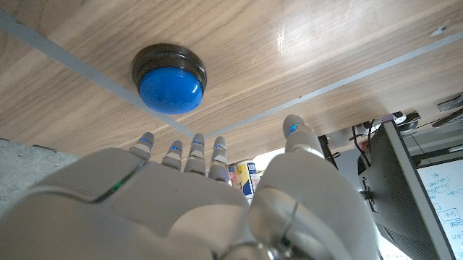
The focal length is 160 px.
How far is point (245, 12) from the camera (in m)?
0.157
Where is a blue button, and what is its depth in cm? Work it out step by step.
Location: (171, 90)
Endpoints: (139, 90), (201, 90)
Size in pixels = 201 − 139 = 62 px
Physical size ≈ 6.8 cm
Distance from the camera = focal length × physical size ÷ size in pixels = 160 × 6.8 ÷ 62 = 17.5 cm
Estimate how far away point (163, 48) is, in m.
0.168
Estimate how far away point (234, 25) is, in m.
0.166
